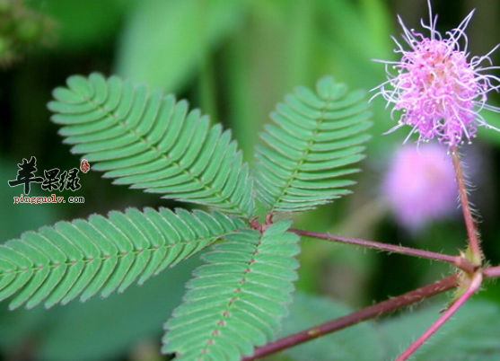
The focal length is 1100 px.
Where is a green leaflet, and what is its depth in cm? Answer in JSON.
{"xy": [153, 142], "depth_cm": 18.7}
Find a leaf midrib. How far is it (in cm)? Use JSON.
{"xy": [171, 161], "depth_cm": 18.4}
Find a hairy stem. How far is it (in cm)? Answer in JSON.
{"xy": [393, 249], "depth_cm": 16.5}
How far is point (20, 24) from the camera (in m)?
0.256
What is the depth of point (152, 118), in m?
0.191
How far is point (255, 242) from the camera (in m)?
0.167
